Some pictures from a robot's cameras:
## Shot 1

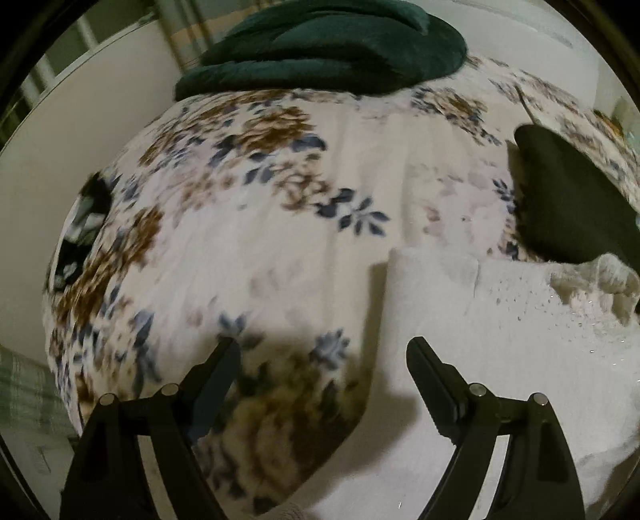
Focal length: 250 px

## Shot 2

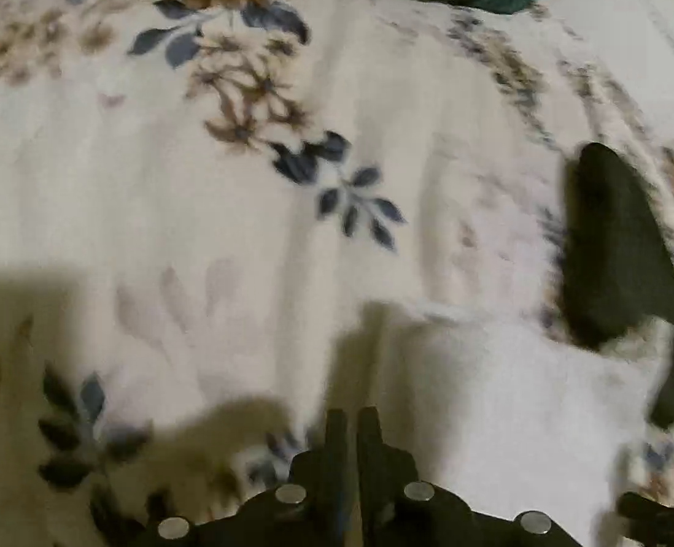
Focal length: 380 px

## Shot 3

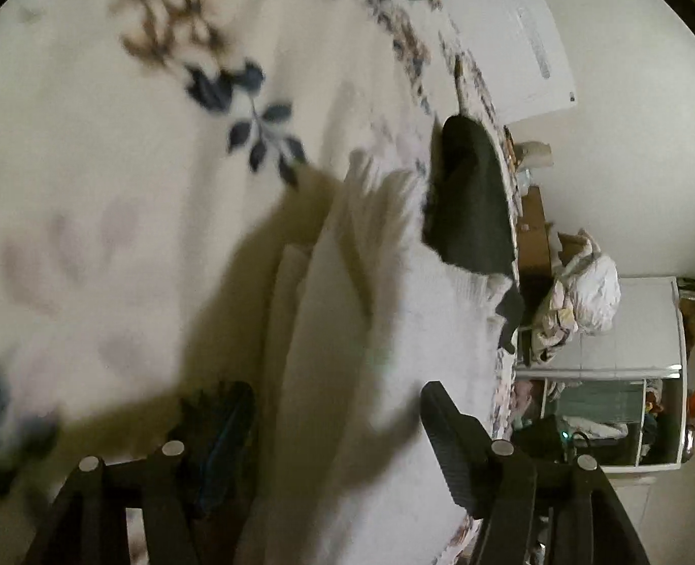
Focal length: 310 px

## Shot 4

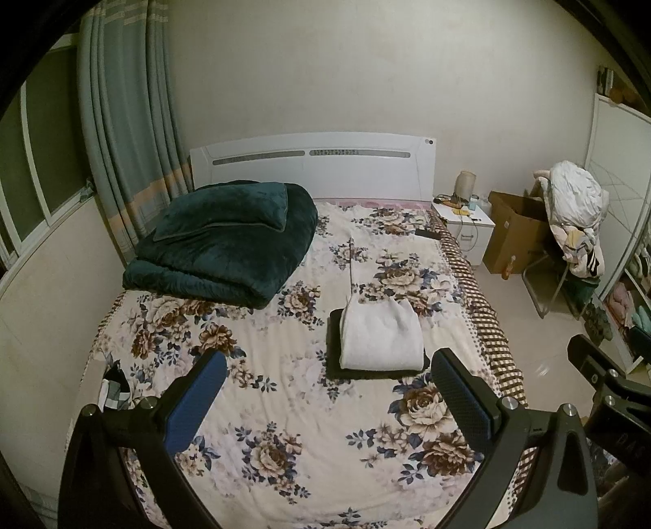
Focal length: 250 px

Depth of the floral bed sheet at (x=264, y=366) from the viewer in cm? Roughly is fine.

Roughly 73 cm from the viewpoint.

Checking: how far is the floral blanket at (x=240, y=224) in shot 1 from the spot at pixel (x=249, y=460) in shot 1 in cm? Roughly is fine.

25 cm or so.

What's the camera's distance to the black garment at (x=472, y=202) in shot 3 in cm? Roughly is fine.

It's roughly 32 cm from the lens.

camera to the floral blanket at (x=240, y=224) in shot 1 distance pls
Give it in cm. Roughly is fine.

Its depth is about 28 cm.

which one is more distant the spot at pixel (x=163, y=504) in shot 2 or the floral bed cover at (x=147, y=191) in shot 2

The floral bed cover at (x=147, y=191) in shot 2 is farther.

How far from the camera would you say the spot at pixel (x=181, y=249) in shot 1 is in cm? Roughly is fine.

It's about 27 cm away.

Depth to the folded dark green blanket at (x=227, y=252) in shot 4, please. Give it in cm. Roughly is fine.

Somewhere near 91 cm.

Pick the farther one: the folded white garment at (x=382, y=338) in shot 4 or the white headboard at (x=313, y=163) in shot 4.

The white headboard, by depth.

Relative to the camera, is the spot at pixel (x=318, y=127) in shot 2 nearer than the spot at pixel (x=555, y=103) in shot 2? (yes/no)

Yes.

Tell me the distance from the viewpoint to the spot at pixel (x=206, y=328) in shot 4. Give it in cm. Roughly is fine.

About 82 cm from the camera.

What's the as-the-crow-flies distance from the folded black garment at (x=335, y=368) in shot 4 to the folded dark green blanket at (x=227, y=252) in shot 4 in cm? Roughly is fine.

59 cm

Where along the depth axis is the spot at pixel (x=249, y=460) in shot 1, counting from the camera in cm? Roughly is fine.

Approximately 16 cm.

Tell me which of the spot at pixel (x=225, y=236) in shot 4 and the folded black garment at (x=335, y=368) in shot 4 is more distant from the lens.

The more distant is the spot at pixel (x=225, y=236) in shot 4.

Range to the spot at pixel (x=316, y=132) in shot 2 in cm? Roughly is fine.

It's 21 cm away.

